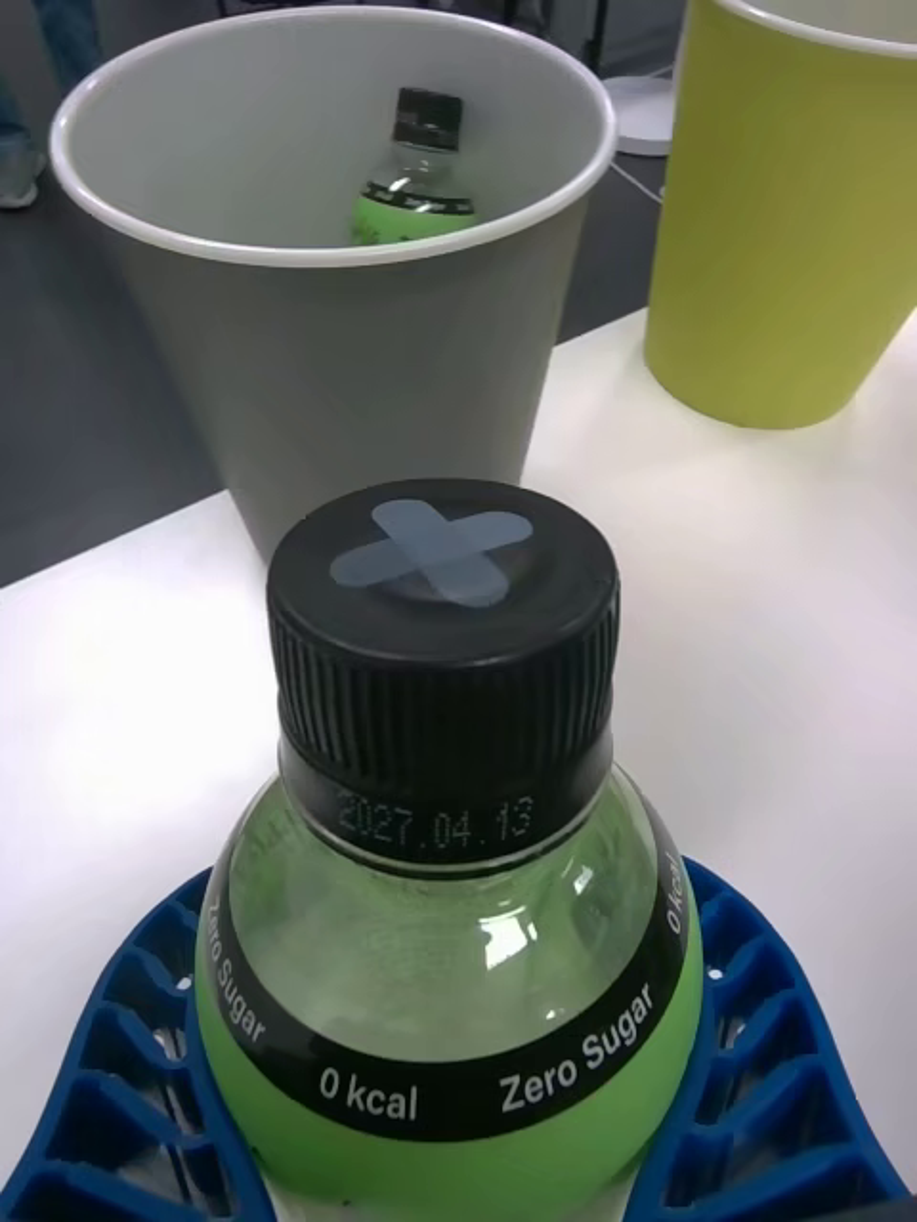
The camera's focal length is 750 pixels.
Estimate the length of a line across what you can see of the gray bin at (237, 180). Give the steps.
True span ≈ 16.3 cm
Opposite edges: (147, 316), (595, 181)
Span in pixels = √((595 - 147)² + (316 - 181)²) = 468 px
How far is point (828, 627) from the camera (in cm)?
42.1
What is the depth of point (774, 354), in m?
0.46
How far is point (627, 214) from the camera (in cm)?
202.2
